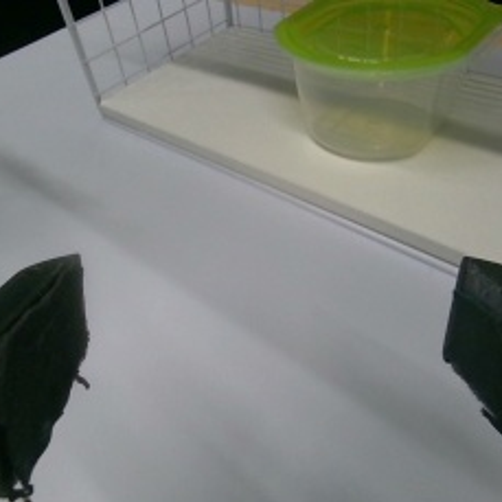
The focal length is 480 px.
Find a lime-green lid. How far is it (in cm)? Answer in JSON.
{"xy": [384, 38], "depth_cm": 24.6}
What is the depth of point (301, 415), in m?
0.19
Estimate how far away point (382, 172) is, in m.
0.26
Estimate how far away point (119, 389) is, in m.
0.20
